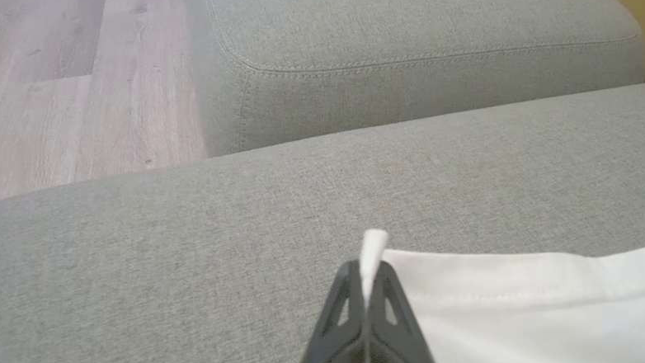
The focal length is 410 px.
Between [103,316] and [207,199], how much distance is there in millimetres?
77

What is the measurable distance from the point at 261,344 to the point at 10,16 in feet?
4.413

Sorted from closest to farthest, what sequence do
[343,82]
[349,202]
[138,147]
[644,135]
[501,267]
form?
[501,267] < [349,202] < [644,135] < [343,82] < [138,147]

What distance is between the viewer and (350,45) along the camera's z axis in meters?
0.415

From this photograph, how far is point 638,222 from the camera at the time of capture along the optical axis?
0.207 meters

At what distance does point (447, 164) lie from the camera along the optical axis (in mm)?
244

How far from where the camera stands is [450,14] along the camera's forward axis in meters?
0.440

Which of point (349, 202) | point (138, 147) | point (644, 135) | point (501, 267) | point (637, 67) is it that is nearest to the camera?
point (501, 267)

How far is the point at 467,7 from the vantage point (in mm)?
448

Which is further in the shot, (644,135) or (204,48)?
(204,48)

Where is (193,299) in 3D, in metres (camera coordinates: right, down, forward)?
(-0.058, 0.053, 0.185)

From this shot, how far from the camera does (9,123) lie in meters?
0.835

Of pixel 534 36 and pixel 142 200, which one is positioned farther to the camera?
pixel 534 36

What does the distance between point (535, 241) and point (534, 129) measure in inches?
4.09

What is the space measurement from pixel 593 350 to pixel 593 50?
0.447m

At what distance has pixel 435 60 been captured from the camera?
422 millimetres

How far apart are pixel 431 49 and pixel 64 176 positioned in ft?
2.117

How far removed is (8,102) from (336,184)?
3.061 ft

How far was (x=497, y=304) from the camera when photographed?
164 millimetres

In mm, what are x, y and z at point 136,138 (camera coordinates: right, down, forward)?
(-348, -81, 797)

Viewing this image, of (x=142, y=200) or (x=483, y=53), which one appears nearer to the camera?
(x=142, y=200)

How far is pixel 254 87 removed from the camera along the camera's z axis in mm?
413

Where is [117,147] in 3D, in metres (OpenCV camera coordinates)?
(-0.376, -0.062, 0.782)
